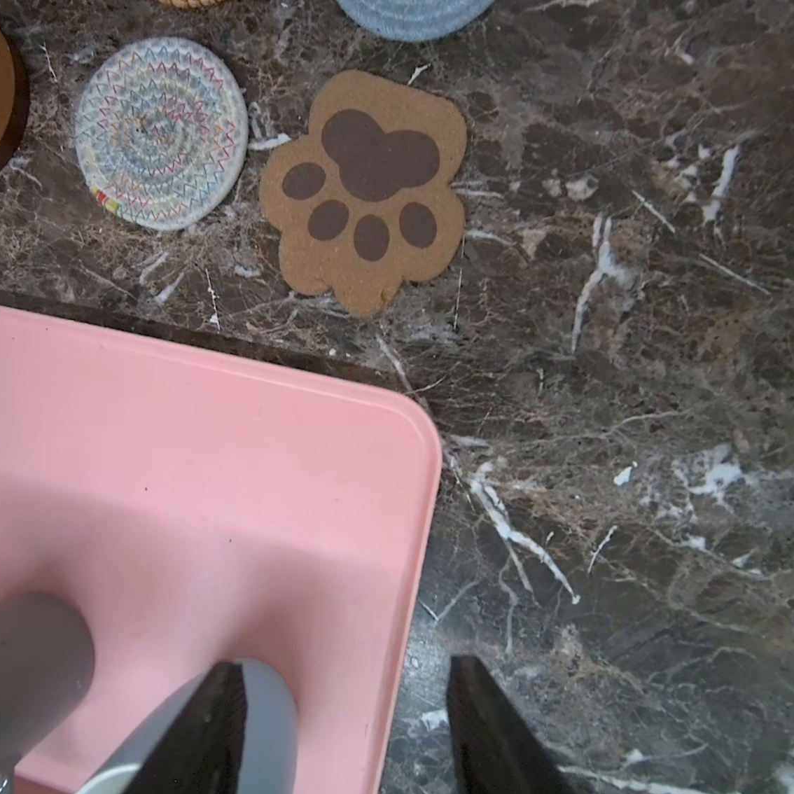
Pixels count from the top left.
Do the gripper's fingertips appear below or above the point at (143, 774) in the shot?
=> above
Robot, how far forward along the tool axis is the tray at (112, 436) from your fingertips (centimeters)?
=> 18.8
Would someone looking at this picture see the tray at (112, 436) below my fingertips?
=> no
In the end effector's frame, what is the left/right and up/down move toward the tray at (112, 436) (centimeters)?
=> 13.8 to the left, then 5.0 down
